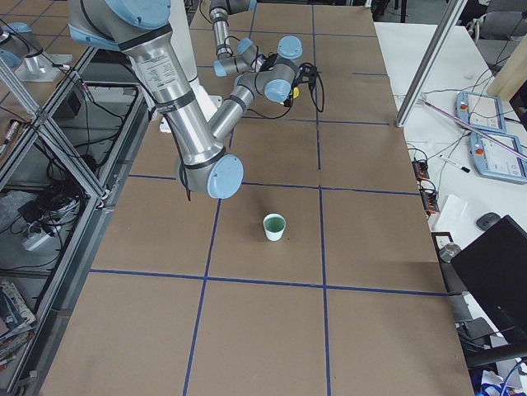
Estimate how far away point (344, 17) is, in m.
2.058
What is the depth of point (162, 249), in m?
1.083
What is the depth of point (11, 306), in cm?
155.8
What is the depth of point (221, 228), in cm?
113.4
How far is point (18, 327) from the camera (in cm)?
150.6
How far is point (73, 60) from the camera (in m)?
1.796
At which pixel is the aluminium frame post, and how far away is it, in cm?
(453, 14), 101.5 cm
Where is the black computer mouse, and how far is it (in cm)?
(487, 219), 122.4 cm
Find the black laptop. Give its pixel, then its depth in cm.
(493, 270), 83.0 cm
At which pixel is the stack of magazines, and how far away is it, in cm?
(17, 321), 152.3 cm
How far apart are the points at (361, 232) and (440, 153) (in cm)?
70.4
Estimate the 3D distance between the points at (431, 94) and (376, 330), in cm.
142.2
